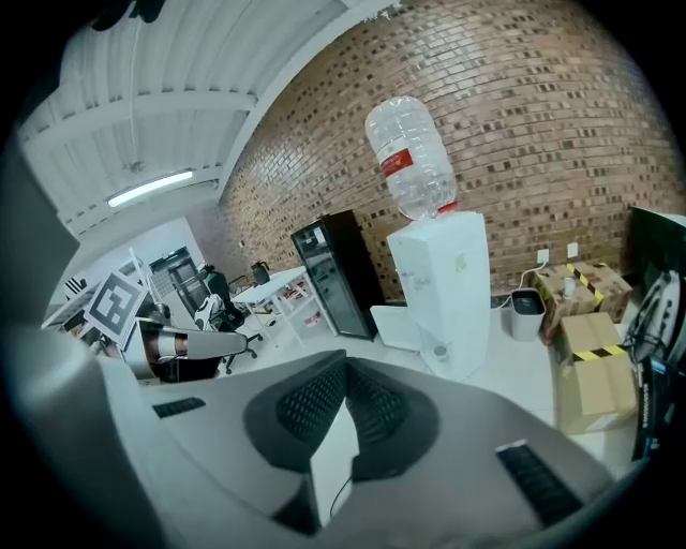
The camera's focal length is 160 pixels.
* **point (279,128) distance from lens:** 121 centimeters
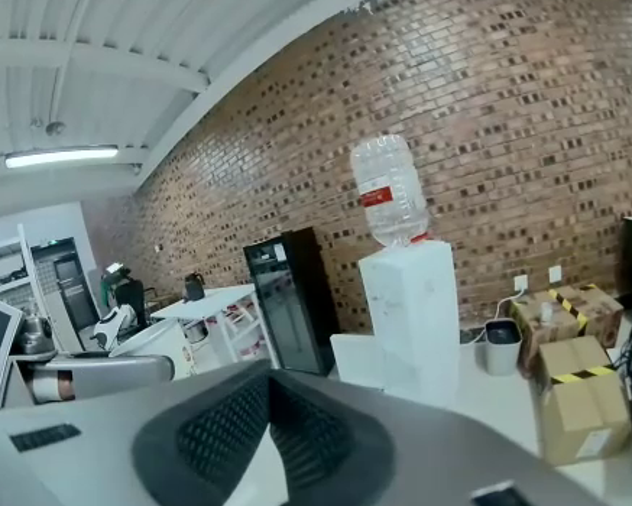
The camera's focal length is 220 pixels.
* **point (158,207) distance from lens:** 246 centimeters
